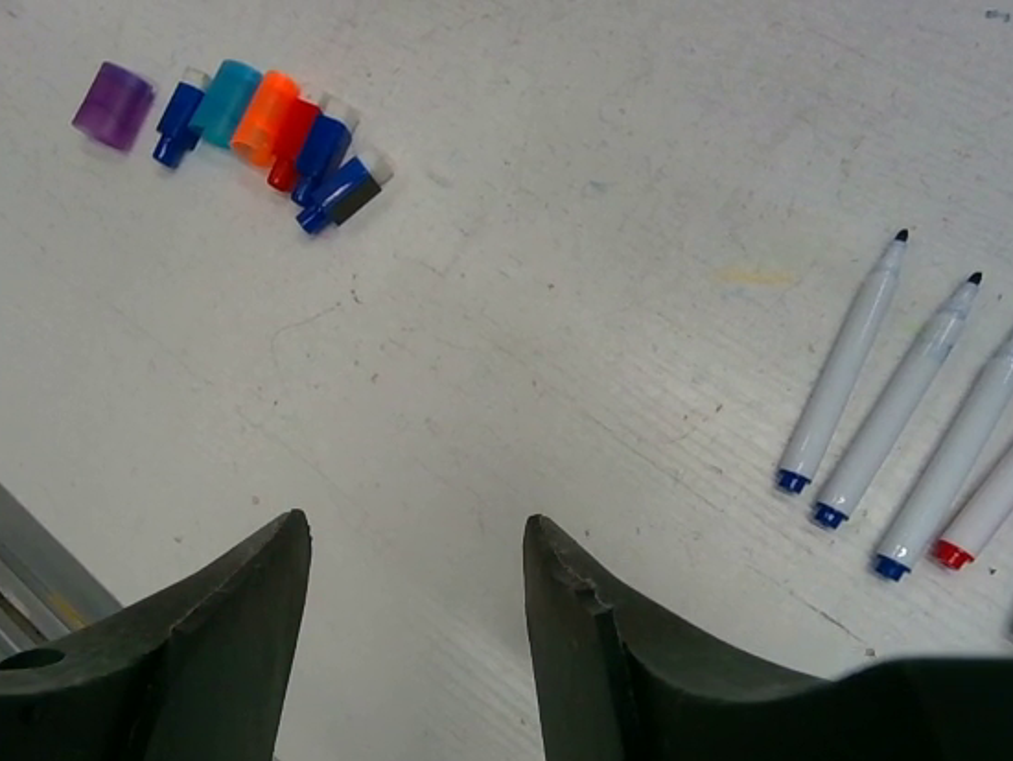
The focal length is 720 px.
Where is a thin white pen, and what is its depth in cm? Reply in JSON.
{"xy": [809, 441], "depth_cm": 21.9}
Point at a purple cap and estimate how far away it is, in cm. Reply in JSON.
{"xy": [115, 109], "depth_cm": 30.5}
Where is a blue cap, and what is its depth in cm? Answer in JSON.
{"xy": [826, 516], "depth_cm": 21.4}
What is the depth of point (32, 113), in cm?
33.5
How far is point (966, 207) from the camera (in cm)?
21.9
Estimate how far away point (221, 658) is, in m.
0.095
